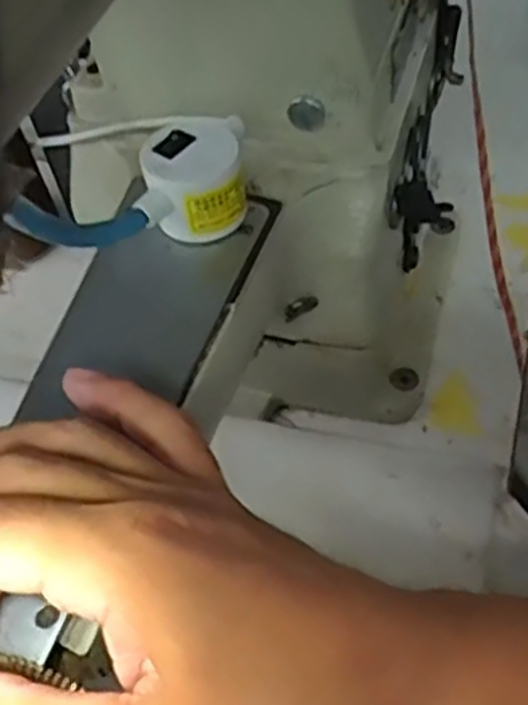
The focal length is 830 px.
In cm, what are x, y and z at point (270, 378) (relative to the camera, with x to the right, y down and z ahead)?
(0.4, 1.4, 45.3)

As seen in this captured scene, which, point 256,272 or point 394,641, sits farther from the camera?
point 256,272

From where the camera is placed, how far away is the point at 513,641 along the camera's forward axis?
208 millimetres

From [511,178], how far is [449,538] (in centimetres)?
28.6

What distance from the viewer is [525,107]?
1.908 feet

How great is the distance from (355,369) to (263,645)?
255 mm

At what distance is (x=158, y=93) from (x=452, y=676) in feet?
0.840

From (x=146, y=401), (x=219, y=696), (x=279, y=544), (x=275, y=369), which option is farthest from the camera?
(x=275, y=369)

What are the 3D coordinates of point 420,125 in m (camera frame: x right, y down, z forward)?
(0.074, -0.107, 0.385)

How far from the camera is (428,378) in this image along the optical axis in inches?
18.12

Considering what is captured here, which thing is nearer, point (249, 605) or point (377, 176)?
point (249, 605)

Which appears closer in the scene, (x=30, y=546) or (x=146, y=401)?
(x=30, y=546)

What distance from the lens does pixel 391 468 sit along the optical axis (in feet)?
1.302

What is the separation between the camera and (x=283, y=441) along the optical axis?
1.378 feet

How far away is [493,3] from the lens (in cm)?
62.5

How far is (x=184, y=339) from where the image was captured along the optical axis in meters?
0.294

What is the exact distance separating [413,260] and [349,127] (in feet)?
0.475

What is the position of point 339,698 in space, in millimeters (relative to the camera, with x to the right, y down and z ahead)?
(17, 78, 184)

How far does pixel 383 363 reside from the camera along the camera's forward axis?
43.3cm

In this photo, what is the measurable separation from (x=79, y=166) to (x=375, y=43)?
0.475 feet

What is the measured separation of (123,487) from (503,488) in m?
0.245

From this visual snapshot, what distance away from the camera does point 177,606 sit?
18.8 cm

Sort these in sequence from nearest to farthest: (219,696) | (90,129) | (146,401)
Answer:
1. (219,696)
2. (146,401)
3. (90,129)
